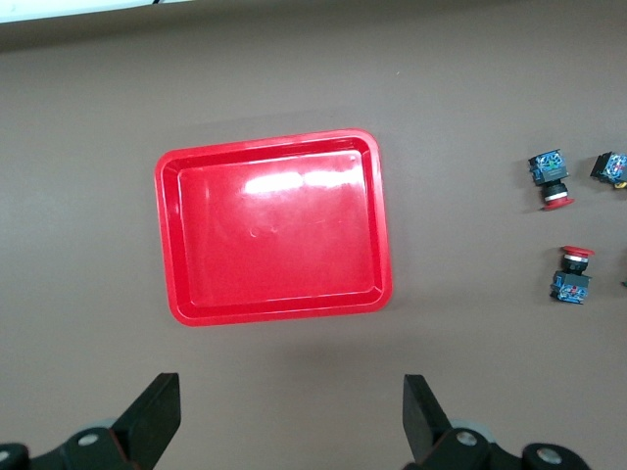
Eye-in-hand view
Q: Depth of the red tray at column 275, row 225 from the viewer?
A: 578 millimeters
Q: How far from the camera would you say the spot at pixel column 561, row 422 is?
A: 558 millimeters
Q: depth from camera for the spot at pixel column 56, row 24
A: 588 millimeters
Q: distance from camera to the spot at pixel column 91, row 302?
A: 605 millimeters
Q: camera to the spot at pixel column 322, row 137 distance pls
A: 539 millimeters
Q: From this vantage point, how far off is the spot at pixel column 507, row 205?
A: 552 millimeters
